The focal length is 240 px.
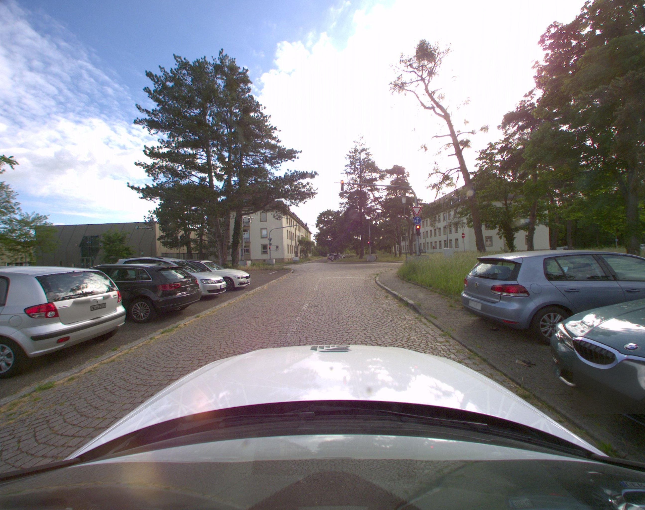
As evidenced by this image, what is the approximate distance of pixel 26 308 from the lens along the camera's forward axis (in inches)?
136

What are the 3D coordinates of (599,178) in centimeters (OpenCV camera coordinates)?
(1777, -483, 1572)

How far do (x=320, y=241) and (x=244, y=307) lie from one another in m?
54.0

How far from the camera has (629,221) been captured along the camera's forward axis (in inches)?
596

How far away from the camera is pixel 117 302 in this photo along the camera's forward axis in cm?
458

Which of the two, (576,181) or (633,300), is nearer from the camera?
(633,300)

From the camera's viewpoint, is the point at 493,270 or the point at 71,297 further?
the point at 493,270

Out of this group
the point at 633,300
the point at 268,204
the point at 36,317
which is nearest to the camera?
the point at 633,300

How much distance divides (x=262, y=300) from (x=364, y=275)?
977 centimetres

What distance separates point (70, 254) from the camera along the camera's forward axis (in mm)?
54343

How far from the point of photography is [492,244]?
51.4m

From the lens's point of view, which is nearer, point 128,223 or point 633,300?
point 633,300

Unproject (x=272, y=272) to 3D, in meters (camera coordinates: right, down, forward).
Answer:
(-5.08, 1.73, 22.57)

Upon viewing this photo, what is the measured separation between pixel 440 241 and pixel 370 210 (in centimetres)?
3468

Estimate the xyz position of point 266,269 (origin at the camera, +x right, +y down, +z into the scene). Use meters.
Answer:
(-6.22, 1.56, 24.78)

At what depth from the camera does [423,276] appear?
10.3m

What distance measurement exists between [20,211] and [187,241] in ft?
61.4

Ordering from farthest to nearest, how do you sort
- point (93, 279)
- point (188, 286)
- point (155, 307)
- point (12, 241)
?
point (12, 241), point (188, 286), point (155, 307), point (93, 279)

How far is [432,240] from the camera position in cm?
7105

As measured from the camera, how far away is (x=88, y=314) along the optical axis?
404 centimetres

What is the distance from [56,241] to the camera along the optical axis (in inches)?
1295

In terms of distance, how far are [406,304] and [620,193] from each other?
66.1 ft

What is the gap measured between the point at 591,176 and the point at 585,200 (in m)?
1.73
